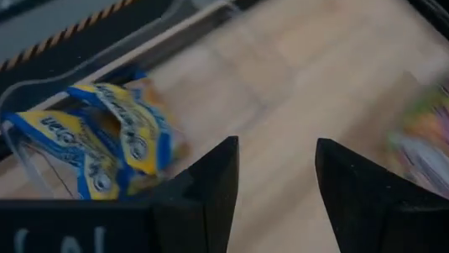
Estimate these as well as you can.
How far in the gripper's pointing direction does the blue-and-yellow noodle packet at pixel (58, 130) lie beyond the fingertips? 4.8 in
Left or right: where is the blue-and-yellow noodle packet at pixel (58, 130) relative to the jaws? left
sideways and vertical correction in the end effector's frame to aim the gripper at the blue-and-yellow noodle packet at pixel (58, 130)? 7.5 in left, 2.0 in down
